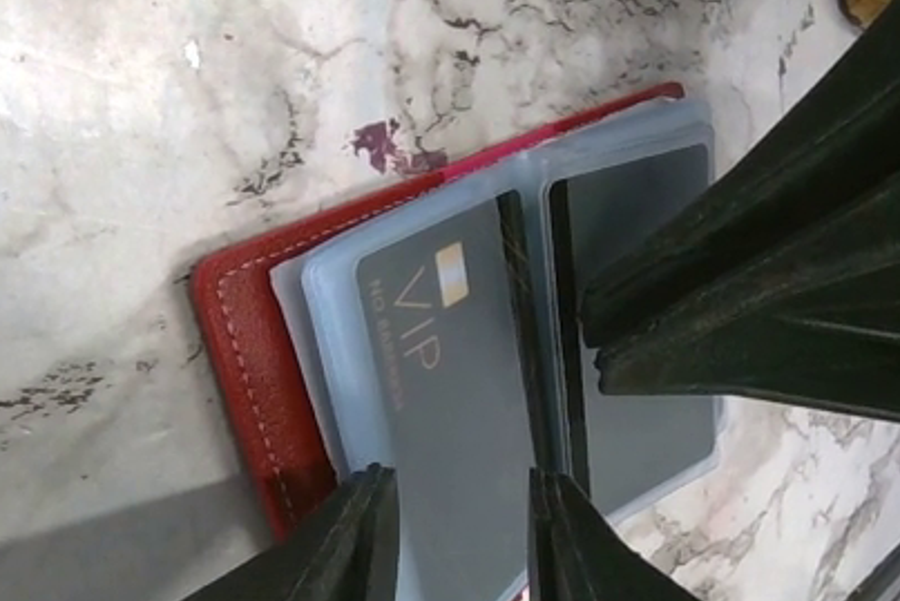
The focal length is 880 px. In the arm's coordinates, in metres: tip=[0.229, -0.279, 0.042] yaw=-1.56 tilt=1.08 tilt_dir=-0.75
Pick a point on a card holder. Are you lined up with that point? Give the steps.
Card holder: at (260, 360)
Going straight down, the gripper lands at: (340, 463)
Offset right in the picture ≈ -0.022 m
Offset up in the picture ≈ 0.023 m
Picture right, in the arm's axes = (cos(yaw), sin(yaw)) = (cos(-1.56), sin(-1.56)) = (0.011, -1.000)
Picture up, in the arm's axes = (-sin(yaw), cos(yaw)) = (1.000, 0.011)
Move = offset right × picture right + offset up × picture up = -0.022 × (0.011, -1.000) + 0.023 × (1.000, 0.011) = (0.023, 0.022) m
New position = tip + move = (0.229, -0.279) + (0.023, 0.022) = (0.252, -0.257) m
Distance to move = √(0.023² + 0.022²) = 0.032 m
Lined up (within 0.02 m)? 0.032 ≥ 0.02, so no
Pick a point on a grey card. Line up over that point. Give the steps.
Grey card: at (450, 392)
Going straight down, the gripper lands at: (340, 463)
Offset right in the picture ≈ 0.018 m
Offset up in the picture ≈ 0.013 m
Picture right, in the arm's axes = (cos(yaw), sin(yaw)) = (cos(-1.56), sin(-1.56)) = (0.011, -1.000)
Picture up, in the arm's axes = (-sin(yaw), cos(yaw)) = (1.000, 0.011)
Move = offset right × picture right + offset up × picture up = 0.018 × (0.011, -1.000) + 0.013 × (1.000, 0.011) = (0.013, -0.018) m
New position = tip + move = (0.229, -0.279) + (0.013, -0.018) = (0.242, -0.297) m
Distance to move = √(0.013² + (-0.018)²) = 0.022 m
Lined up before moving (within 0.02 m)? 0.022 ≥ 0.02, so no
